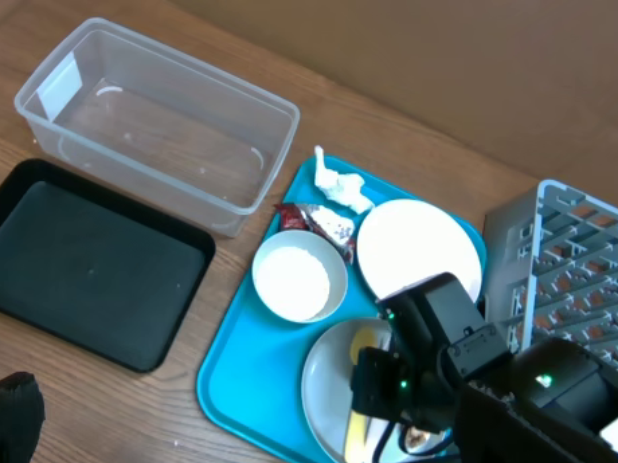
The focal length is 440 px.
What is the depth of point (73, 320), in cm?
51.0
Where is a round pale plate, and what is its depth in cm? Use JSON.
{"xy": [414, 243], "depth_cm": 63.1}
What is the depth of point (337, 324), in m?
0.553
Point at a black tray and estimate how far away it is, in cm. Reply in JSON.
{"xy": [70, 256], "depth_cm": 53.9}
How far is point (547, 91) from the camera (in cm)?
61.4
